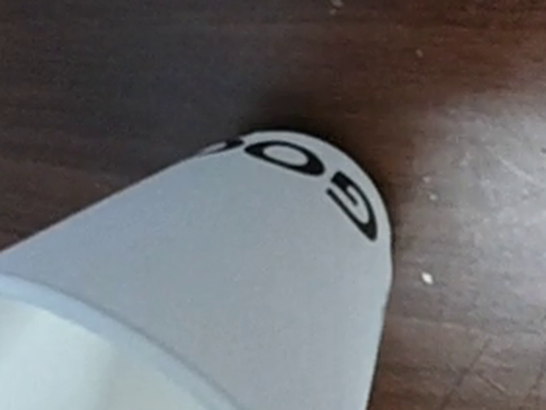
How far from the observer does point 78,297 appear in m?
0.082

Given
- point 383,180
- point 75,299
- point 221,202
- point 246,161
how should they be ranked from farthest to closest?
1. point 383,180
2. point 246,161
3. point 221,202
4. point 75,299

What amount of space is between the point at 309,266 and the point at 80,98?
0.123 metres

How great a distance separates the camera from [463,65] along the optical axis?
0.160m

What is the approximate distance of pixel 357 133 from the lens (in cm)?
17.9

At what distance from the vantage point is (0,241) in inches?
9.95

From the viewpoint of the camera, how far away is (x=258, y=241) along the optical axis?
4.49 inches

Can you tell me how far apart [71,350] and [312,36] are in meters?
0.101

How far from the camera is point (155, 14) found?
187 millimetres

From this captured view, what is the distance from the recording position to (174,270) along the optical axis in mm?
95

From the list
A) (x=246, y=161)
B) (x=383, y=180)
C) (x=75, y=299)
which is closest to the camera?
(x=75, y=299)

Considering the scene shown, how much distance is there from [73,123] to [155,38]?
1.82 inches

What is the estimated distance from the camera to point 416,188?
178 millimetres

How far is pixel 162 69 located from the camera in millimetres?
194

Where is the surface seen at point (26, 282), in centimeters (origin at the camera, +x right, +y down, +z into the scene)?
(-3.3, 1.0, 8.4)

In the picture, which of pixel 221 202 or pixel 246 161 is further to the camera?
pixel 246 161

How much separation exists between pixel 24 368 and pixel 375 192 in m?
0.099

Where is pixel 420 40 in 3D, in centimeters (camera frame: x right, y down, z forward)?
(3.7, -4.2, 16.2)

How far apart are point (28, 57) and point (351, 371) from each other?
0.526 feet

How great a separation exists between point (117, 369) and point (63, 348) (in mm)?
16

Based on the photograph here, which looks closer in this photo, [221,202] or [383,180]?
[221,202]

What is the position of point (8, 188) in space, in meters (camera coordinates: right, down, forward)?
(-0.101, -0.006, 0.238)

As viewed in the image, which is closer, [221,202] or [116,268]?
[116,268]
